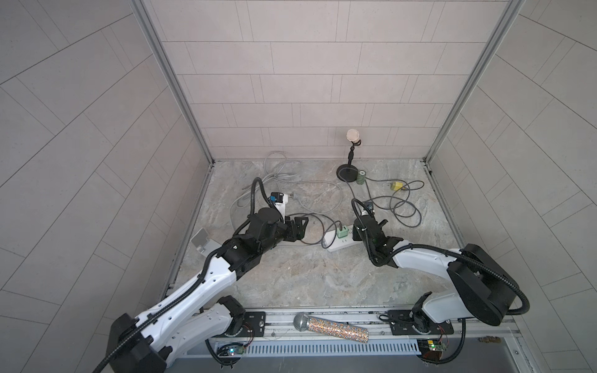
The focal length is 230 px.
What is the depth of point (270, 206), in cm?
63.8
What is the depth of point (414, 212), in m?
1.007
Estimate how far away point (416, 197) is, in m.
1.064
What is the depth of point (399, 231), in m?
0.955
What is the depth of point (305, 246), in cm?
91.6
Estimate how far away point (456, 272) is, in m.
0.446
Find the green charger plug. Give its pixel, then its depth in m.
(344, 232), 0.873 m
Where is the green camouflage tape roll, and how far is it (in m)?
(361, 176), 1.070 m
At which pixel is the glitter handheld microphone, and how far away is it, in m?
(302, 322), 0.703 m
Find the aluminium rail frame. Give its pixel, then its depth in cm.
(362, 331), 69.8 cm
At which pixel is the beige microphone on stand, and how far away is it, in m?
(347, 172), 1.140 m
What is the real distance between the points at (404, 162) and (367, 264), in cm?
59.8
